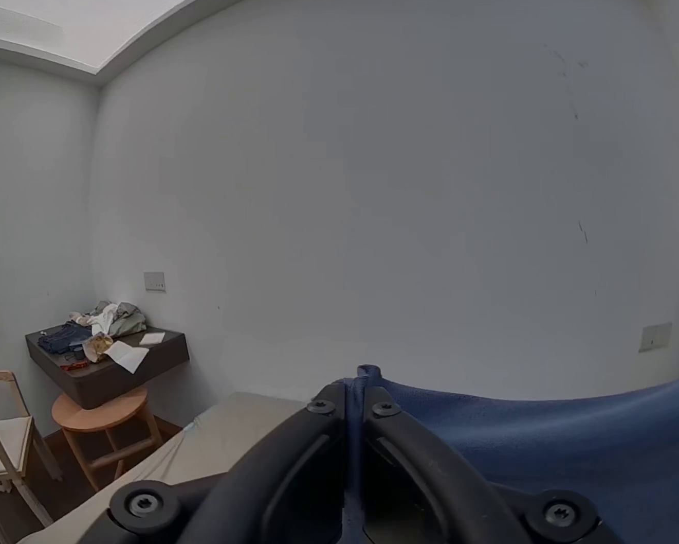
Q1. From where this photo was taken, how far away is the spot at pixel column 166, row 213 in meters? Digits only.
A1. 1.220

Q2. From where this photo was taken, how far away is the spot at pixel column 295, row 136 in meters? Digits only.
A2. 0.970

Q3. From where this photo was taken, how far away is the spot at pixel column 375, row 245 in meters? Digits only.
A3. 0.936

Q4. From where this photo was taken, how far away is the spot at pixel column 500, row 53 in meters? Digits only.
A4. 0.699

